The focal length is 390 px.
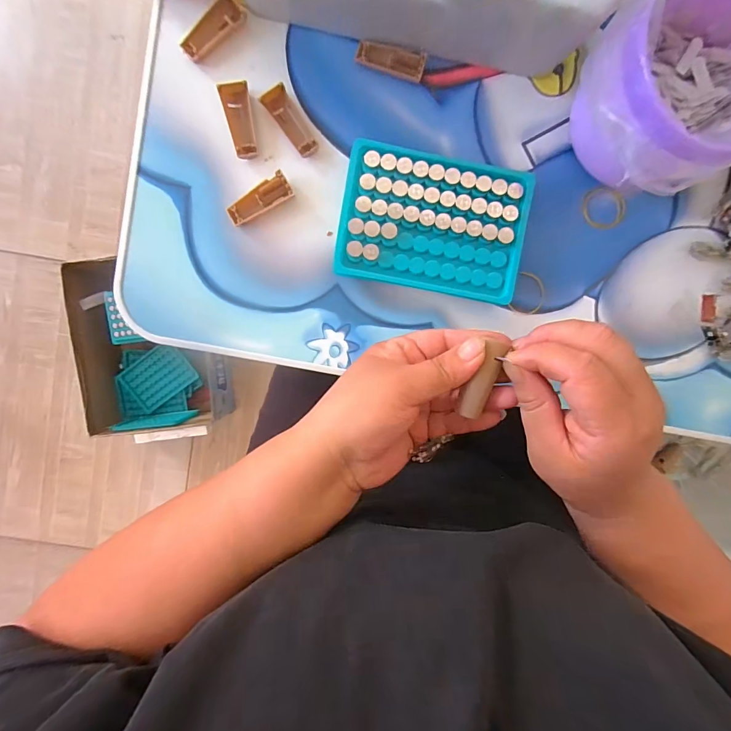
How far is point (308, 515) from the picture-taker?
22.3 centimetres

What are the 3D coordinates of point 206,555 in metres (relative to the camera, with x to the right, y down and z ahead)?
(-0.089, 0.106, 0.217)

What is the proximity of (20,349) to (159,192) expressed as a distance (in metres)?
0.775

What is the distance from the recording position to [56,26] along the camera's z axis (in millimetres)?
755

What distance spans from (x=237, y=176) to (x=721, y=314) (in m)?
0.388

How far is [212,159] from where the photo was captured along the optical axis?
28.9cm

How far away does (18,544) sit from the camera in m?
0.808

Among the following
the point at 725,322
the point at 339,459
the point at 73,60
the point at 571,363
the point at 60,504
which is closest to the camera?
the point at 571,363

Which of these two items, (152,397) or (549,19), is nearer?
(549,19)

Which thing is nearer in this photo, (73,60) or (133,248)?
(133,248)

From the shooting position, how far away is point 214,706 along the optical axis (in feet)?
0.478

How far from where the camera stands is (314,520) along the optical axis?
0.224 m

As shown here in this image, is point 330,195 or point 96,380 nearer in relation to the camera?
point 330,195

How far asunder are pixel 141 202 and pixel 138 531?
22.9cm

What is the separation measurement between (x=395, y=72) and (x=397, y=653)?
35.8cm

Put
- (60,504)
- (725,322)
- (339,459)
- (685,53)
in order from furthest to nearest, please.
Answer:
(60,504)
(725,322)
(685,53)
(339,459)

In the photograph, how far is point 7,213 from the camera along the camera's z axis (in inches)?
31.16

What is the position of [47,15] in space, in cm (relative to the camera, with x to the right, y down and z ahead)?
(-64.1, -70.4, 78.4)

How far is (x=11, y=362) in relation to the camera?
31.93 inches

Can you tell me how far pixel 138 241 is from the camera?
28.8cm

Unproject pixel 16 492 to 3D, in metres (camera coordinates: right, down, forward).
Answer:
(-0.735, 0.268, 0.820)

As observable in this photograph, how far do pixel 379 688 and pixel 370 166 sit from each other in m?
0.293

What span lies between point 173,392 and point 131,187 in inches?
21.68
